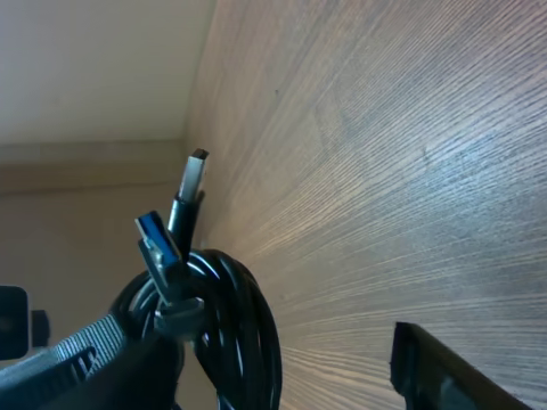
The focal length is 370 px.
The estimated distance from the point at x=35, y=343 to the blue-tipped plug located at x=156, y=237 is 13.9cm.
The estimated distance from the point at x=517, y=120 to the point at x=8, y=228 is 91.5cm.
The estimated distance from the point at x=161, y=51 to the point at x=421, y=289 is 58.5cm.
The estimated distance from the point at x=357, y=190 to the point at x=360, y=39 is 11.2cm.
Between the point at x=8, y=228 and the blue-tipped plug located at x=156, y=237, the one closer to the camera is the blue-tipped plug located at x=156, y=237.
